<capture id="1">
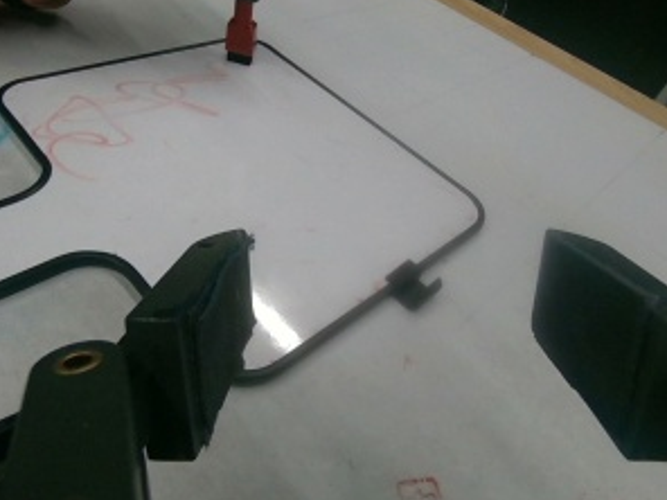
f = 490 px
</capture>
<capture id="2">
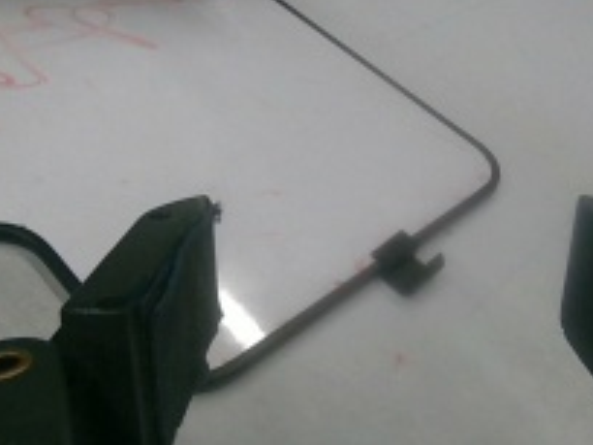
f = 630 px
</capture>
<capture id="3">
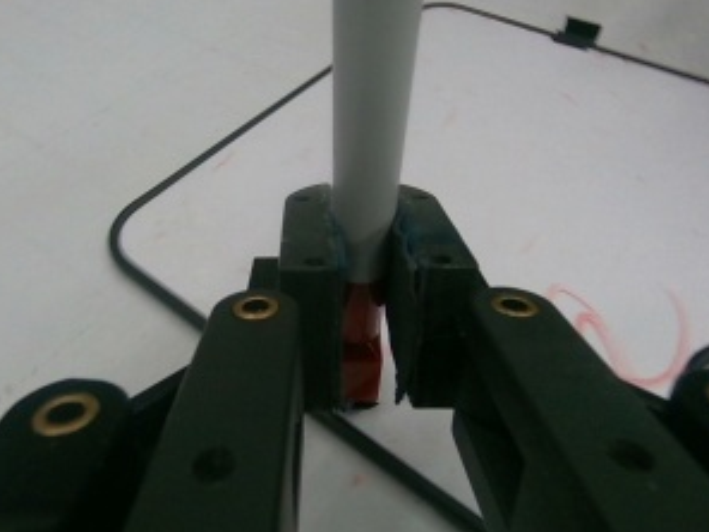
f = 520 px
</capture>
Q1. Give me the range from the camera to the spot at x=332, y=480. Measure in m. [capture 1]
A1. approx. 0.151 m

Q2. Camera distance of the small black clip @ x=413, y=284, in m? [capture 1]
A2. approx. 0.207 m

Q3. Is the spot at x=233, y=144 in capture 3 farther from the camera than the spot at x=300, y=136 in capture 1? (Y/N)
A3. N

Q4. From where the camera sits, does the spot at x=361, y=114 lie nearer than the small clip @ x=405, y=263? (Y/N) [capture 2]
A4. N

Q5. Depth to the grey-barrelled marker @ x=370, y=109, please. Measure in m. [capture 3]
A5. approx. 0.081 m

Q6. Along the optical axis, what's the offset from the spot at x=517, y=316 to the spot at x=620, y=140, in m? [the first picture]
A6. approx. 0.123 m

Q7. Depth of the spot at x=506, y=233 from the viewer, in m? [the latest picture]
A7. approx. 0.162 m

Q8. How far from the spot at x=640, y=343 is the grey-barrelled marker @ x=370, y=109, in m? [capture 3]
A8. approx. 0.102 m

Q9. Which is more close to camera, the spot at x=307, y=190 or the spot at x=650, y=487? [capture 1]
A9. the spot at x=650, y=487

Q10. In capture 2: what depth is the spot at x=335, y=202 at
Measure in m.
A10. approx. 0.220 m

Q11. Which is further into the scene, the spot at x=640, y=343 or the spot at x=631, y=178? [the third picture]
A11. the spot at x=631, y=178

